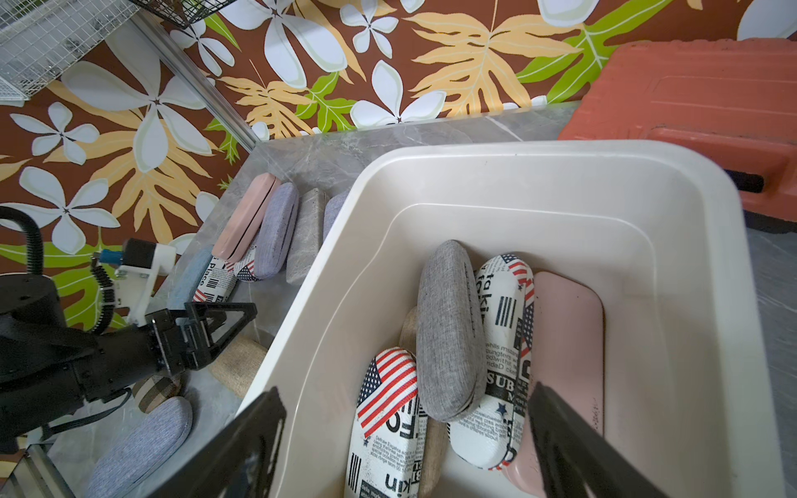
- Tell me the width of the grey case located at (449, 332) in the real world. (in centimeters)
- The grey case located at (449, 332): about 5.6cm.
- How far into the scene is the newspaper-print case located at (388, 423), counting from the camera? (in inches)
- Estimated at 9.0in.
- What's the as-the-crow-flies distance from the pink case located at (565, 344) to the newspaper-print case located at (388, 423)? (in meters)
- It comes to 0.161m.
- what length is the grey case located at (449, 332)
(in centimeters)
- Maybe 15.0cm.
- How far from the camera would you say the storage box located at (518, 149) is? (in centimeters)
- I'd say 19.2cm.
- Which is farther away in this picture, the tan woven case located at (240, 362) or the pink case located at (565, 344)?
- The tan woven case is the farther one.
